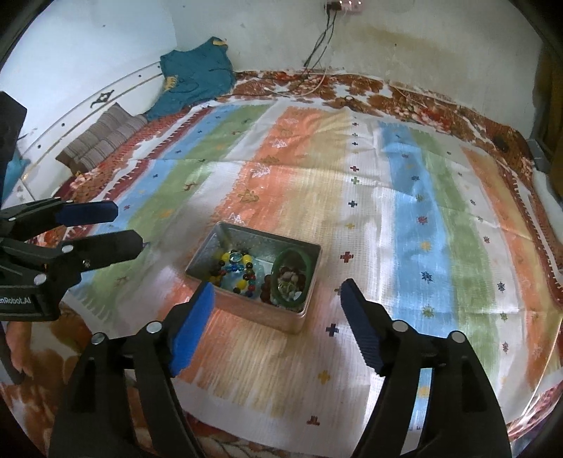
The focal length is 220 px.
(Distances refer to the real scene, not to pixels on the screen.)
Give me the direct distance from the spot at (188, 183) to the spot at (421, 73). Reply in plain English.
The direct distance between the spot at (188, 183) and the spot at (421, 73) works out to 1.081 metres.
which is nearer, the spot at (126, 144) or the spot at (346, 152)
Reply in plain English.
Of the spot at (126, 144) and the spot at (346, 152), nearest the camera position is the spot at (346, 152).
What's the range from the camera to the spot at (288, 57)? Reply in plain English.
Along the camera's viewing axis, the spot at (288, 57) is 0.832 metres out.
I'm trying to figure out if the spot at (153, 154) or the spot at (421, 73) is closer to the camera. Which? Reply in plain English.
Between the spot at (421, 73) and the spot at (153, 154), the nearer to the camera turns out to be the spot at (153, 154).
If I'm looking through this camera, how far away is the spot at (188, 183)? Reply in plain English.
From the viewpoint of this photo, the spot at (188, 183) is 0.427 metres away.
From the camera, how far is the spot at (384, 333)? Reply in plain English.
From the lens, the spot at (384, 333) is about 0.071 metres away.
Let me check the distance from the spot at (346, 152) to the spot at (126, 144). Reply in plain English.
distance from the spot at (346, 152) to the spot at (126, 144) is roughly 0.759 metres
